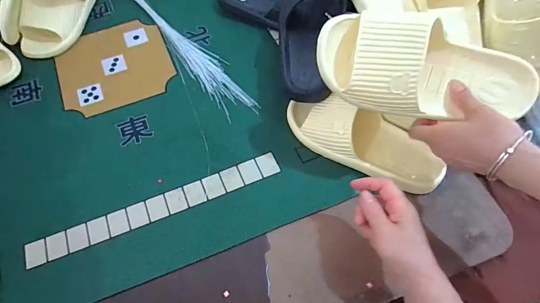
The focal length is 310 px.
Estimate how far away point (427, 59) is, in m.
0.316
